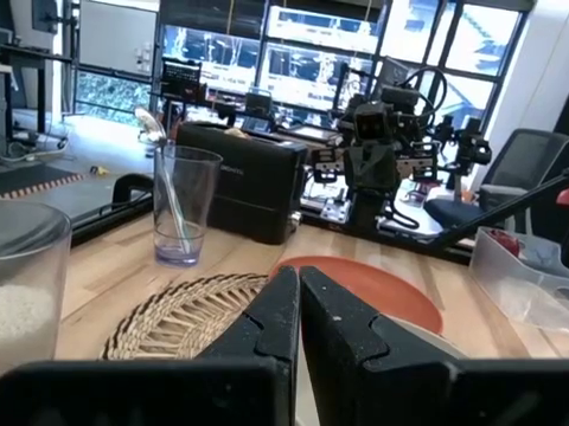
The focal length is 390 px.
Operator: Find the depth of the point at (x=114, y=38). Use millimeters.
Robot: 4671 mm
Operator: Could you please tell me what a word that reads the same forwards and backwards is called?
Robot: A palindrome.
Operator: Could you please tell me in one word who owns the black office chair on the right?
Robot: Unknown
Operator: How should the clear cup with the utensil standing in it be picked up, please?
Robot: Gently, keeping it upright.
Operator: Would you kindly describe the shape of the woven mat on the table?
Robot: The woven mat looks round.
